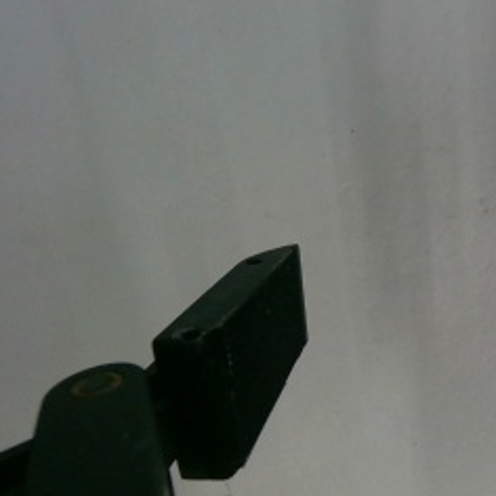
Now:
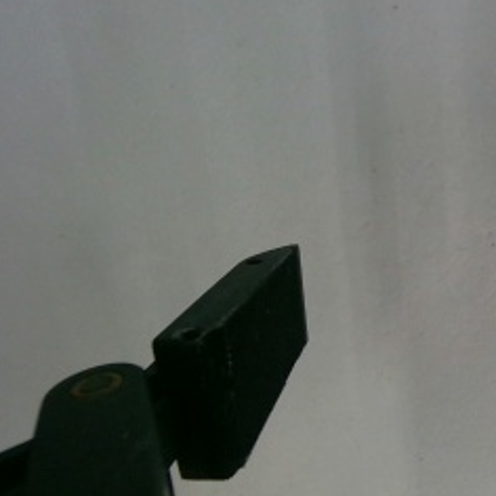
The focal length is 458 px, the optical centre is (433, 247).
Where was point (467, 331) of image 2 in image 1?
[460, 306]
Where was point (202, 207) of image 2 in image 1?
[170, 174]
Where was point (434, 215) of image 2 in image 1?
[420, 179]
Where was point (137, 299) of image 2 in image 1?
[106, 276]
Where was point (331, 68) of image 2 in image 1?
[301, 17]
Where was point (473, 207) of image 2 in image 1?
[463, 169]
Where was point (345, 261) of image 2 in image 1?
[326, 232]
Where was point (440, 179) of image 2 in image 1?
[425, 140]
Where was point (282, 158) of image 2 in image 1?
[253, 119]
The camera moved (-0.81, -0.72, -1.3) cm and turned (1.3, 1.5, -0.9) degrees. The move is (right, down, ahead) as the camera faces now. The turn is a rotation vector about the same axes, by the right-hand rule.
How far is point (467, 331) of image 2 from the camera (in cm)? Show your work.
In image 1: (460, 306)
Lens distortion: small
Without the rotation = (460, 306) rotated by (-1.3, -1.5, 0.9) degrees = (447, 317)
Parallax in x = 447 − 467 = -20 px
Pixels from centre = 447 − 433 = 14 px
Depth = (focal length × move right − pixels from centre × move ahead) / parallax = (458 × (-0.81) − 14 × (-1.3)) / (-20) = (-370.98 − (-18.2)) / (-20) = -352.78 / (-20) = 17.6 cm
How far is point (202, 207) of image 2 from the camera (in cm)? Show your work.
In image 1: (170, 174)
Lens distortion: small
Without the rotation = (170, 174) rotated by (-1.3, -1.5, 0.9) degrees = (156, 179)
Parallax in x = 156 − 202 = -46 px
Pixels from centre = 156 − 433 = -277 px
Depth = (focal length × move right − pixels from centre × move ahead) / parallax = (458 × (-0.81) − (-277) × (-1.3)) / (-46) = (-370.98 − 360.1) / (-46) = -731.08 / (-46) = 15.9 cm
